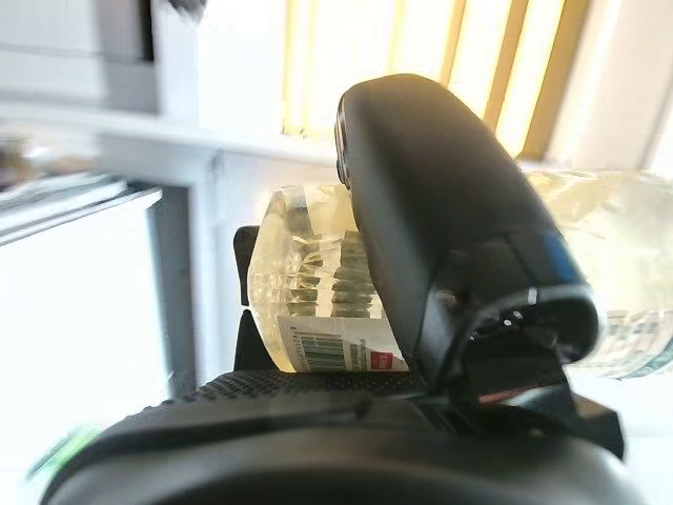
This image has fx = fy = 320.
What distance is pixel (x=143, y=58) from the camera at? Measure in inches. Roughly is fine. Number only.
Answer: 13
